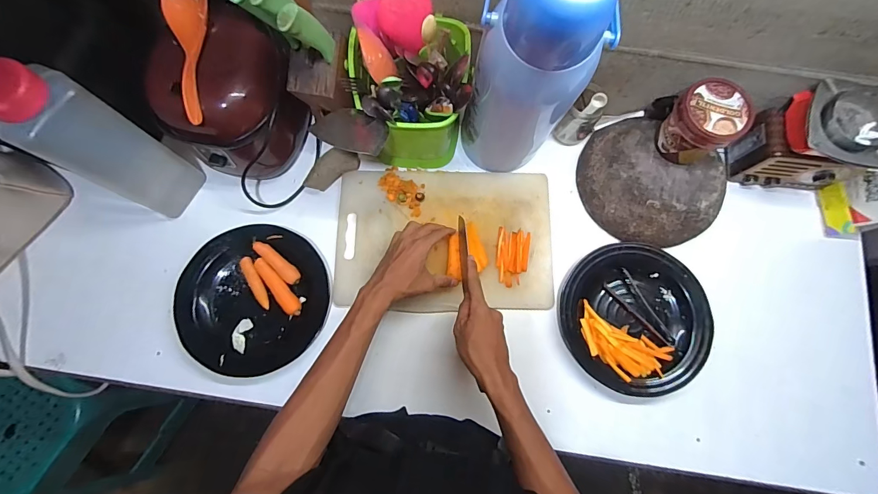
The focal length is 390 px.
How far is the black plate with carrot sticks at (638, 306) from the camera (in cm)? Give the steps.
Opposite edges: (557, 317), (713, 317)
Real size: about 24.5 cm
Size in the image = 713 - 557 = 156 px
Distance = focal length * real size / size in the image = 390 * 24.5 / 156 = 61.2 cm
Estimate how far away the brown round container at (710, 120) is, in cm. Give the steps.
Opposite edges: (657, 149), (745, 92)
Real size: about 15.4 cm
Size in the image = sqrt((745 - 657)^2 + (149 - 92)^2) = 105 px
Distance = focal length * real size / size in the image = 390 * 15.4 / 105 = 57.2 cm
